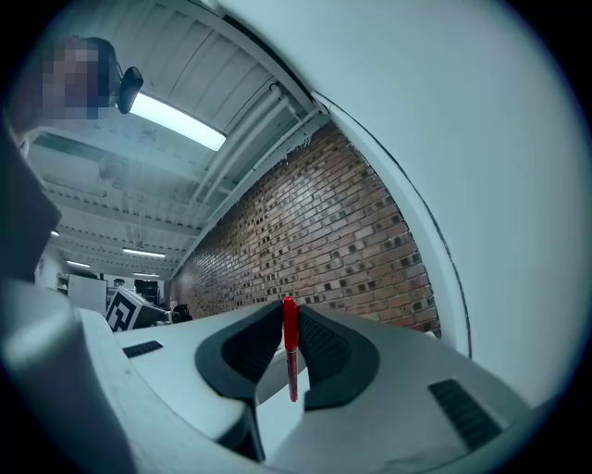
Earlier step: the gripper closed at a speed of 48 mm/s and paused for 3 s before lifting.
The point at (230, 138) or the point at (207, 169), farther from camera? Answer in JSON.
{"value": "point at (207, 169)"}
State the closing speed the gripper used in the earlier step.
The gripper closed at 48 mm/s.
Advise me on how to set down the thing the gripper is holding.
Lower it slowly until it touches a flat surface, then open the fingers gently so it doesn't roll away.
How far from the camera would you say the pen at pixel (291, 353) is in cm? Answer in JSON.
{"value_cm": 10.3}
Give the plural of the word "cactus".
Cacti or cactuses.
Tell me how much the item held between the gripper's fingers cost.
I can't tell its price from the photo.
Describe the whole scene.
A gripper with two black fingers holds a red, pen-like object in a wide fisheye view of an indoor space. A brick wall runs along one side under a pale ceiling with pipes and bright strip lights. A person with a blurred face is at the upper left, and a board with a black-and-white square pattern is further back.
